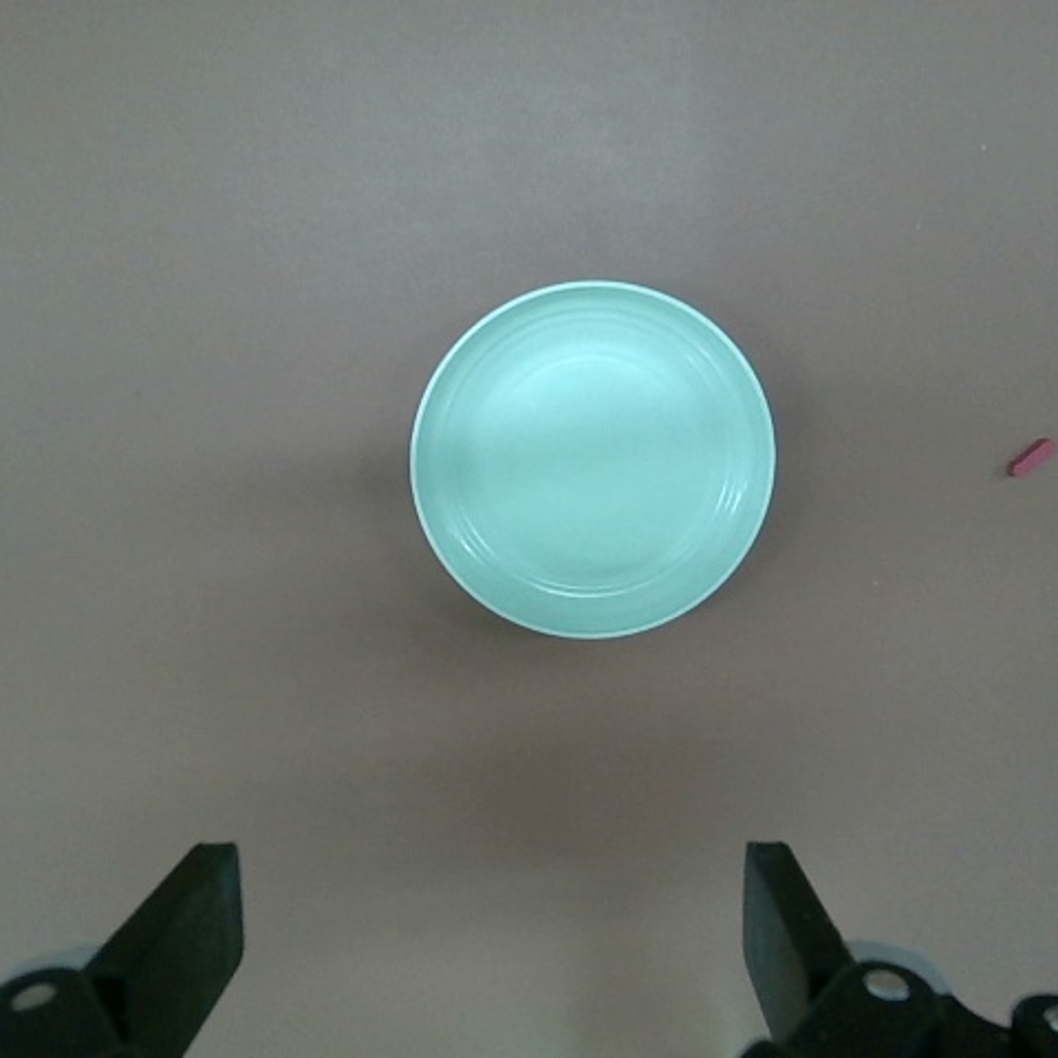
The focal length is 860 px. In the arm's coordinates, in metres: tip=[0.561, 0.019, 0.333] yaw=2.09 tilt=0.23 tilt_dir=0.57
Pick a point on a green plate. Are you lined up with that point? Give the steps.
Green plate: at (594, 450)
Where the gripper would land: (521, 463)
Gap right in the picture: about 0.042 m
Gap up in the picture: about 0.006 m
Picture right, in the arm's axes = (cos(yaw), sin(yaw)) = (cos(2.09), sin(2.09)) = (-0.496, 0.868)
Picture up, in the arm's axes = (-sin(yaw), cos(yaw)) = (-0.868, -0.496)
Move = gap right * picture right + gap up * picture up = 0.042 * (-0.496, 0.868) + 0.006 * (-0.868, -0.496) = (-0.026, 0.033) m
New position = tip + move = (0.561, 0.019) + (-0.026, 0.033) = (0.535, 0.052) m
Distance to move = sqrt((-0.026)^2 + 0.033^2) = 0.042 m
Lined up (within 0.02 m)? 0.042 >= 0.02, so no
